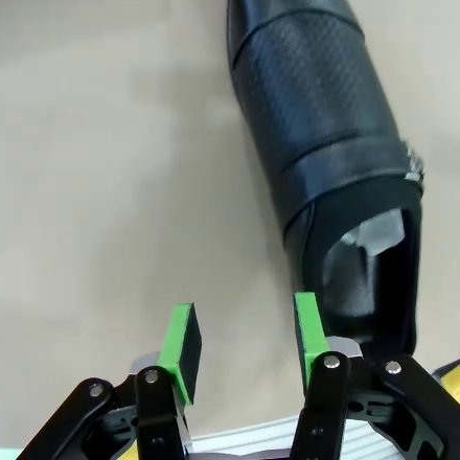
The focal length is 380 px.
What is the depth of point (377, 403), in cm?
9.2
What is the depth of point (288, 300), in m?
0.280
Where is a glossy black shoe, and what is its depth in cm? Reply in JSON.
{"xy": [342, 173], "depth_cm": 16.9}
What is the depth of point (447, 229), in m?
0.290
